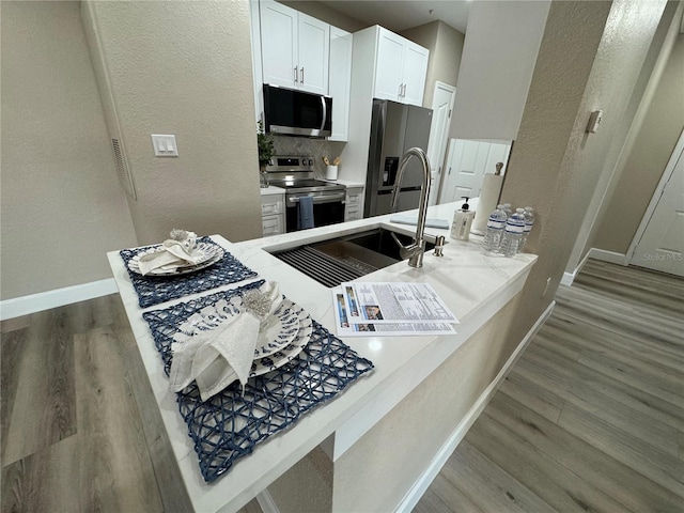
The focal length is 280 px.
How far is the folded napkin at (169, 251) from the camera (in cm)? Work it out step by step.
Edges: (139, 270), (203, 253)
Physical size ≈ 20.3 cm
Apparent size = √((203 − 139)² + (270 − 253)²) = 66 px
Distance from the camera = focal length × physical size ÷ apparent size = 280 × 20.3 ÷ 66 = 86.1 cm
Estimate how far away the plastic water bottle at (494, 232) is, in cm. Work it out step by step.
Edges: (500, 205), (489, 252)
Physical size ≈ 21.7 cm
Apparent size = √((500 − 489)² + (252 − 205)²) = 48 px
Distance from the camera = focal length × physical size ÷ apparent size = 280 × 21.7 ÷ 48 = 126.6 cm
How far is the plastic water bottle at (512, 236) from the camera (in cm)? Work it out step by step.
Edges: (518, 209), (508, 257)
Physical size ≈ 20.8 cm
Apparent size = √((518 − 508)² + (257 − 209)²) = 49 px
Distance from the camera = focal length × physical size ÷ apparent size = 280 × 20.8 ÷ 49 = 118.9 cm
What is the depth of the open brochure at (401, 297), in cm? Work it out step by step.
Edges: (335, 320), (458, 321)
Physical size ≈ 33.0 cm
Apparent size = √((458 − 335)² + (321 − 320)²) = 123 px
Distance from the camera = focal length × physical size ÷ apparent size = 280 × 33.0 ÷ 123 = 75.1 cm
